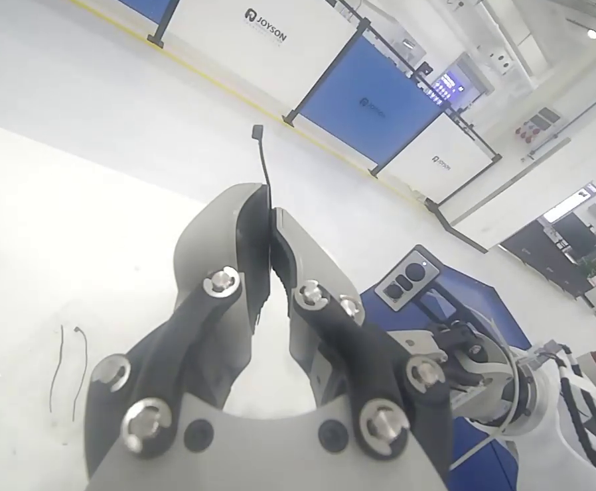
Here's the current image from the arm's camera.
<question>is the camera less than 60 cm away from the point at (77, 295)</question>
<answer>yes</answer>
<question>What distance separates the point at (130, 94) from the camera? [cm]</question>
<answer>around 190.1 cm</answer>
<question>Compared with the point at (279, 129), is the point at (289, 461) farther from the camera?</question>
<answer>no</answer>
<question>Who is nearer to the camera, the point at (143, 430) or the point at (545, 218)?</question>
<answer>the point at (143, 430)</answer>
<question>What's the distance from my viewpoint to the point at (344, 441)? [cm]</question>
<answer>around 6.9 cm</answer>
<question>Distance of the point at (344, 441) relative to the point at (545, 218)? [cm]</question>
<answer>around 720.0 cm</answer>
